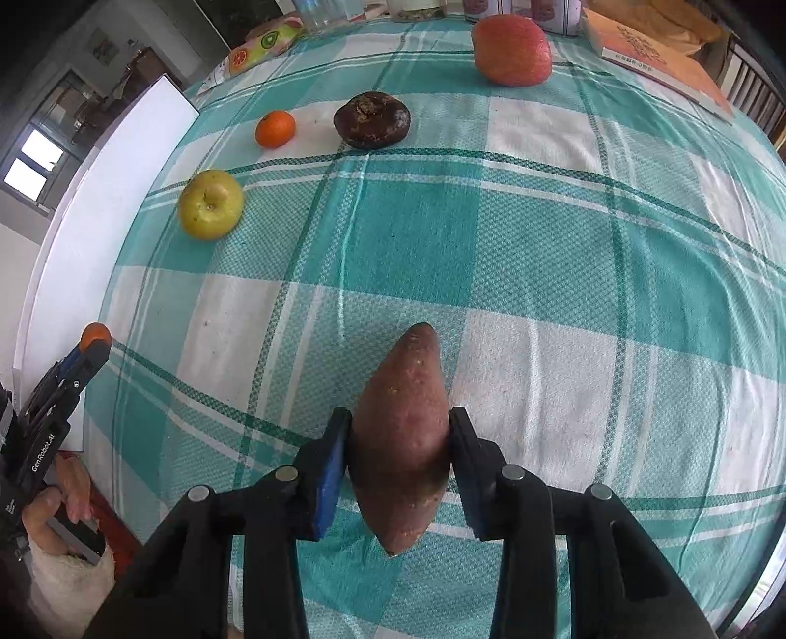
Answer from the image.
For this image, determine the depth of the reddish-brown sweet potato.
[A] 0.095 metres [B] 0.166 metres

[A] 0.095 metres

How much jaw opening does the reddish-brown sweet potato require?
[A] 0.021 metres [B] 0.059 metres [C] 0.100 metres [D] 0.035 metres

[D] 0.035 metres

